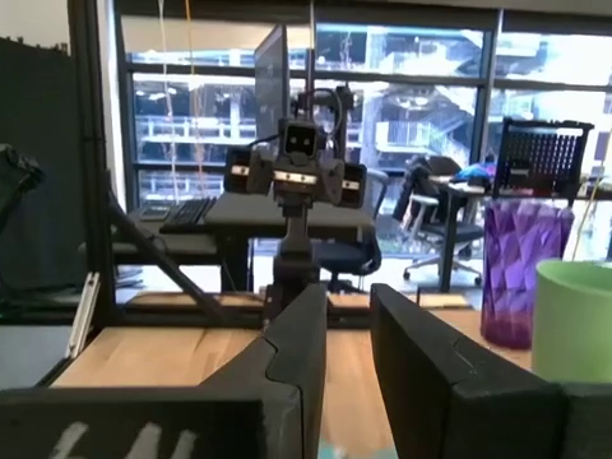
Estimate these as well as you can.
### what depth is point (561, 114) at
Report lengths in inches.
About 148.2 in

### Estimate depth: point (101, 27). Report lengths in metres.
About 0.684 m

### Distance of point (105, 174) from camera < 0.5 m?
No

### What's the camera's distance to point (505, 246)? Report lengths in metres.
About 0.447 m

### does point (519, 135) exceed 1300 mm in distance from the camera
Yes

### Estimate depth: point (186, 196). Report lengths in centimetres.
About 370.9 cm

